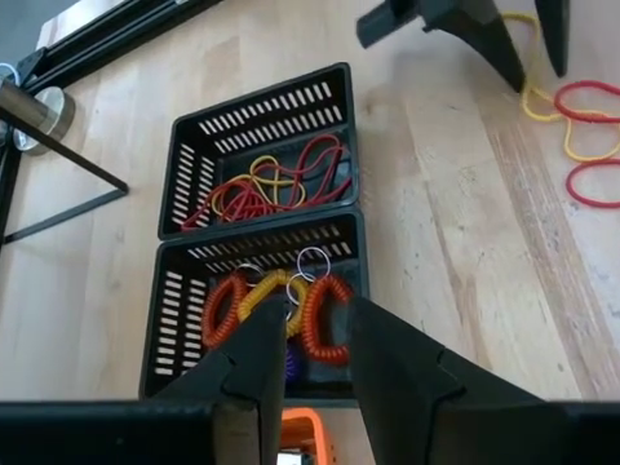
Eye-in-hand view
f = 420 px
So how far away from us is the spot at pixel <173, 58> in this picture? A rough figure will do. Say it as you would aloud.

Forty-eight centimetres.

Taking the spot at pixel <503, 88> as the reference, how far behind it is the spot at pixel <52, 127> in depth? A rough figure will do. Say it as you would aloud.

Twenty centimetres.

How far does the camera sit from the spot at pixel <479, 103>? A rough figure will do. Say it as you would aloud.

Thirty-one centimetres.

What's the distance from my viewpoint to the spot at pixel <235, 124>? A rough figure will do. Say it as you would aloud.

Thirty-four centimetres.

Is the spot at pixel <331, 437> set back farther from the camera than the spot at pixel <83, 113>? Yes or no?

No.

